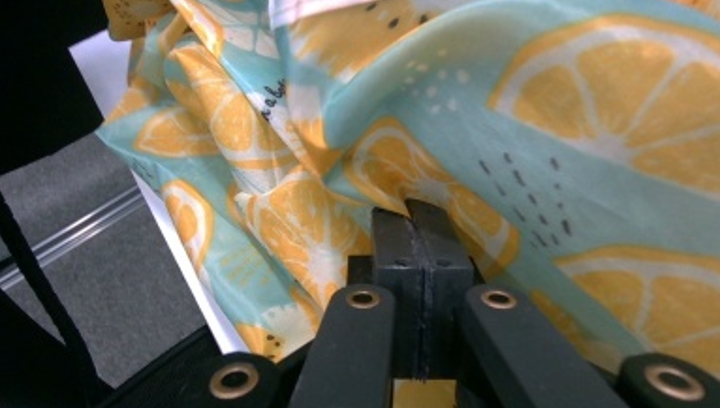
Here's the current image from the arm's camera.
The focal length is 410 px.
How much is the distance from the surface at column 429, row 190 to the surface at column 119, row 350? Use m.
Approximately 0.995 m
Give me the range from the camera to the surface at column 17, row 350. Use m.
Approximately 0.282 m
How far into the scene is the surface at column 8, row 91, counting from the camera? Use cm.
Approximately 100.2 cm
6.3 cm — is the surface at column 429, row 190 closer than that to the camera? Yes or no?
No
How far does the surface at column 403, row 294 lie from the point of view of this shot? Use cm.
Approximately 8.0 cm
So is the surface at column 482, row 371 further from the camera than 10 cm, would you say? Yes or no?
No
